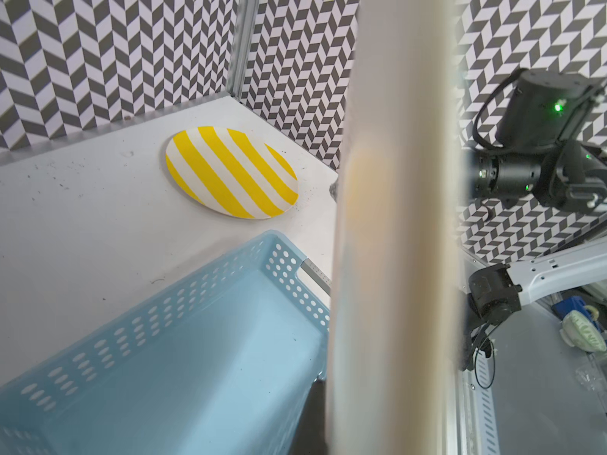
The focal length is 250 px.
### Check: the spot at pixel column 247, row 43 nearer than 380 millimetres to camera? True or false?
false

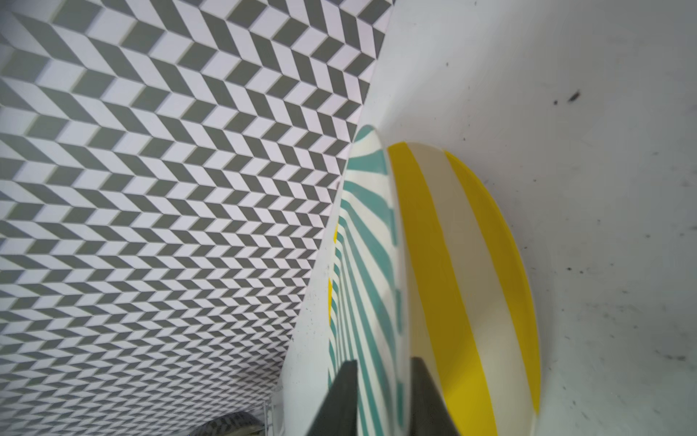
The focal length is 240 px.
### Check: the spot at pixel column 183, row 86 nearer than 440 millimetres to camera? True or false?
true

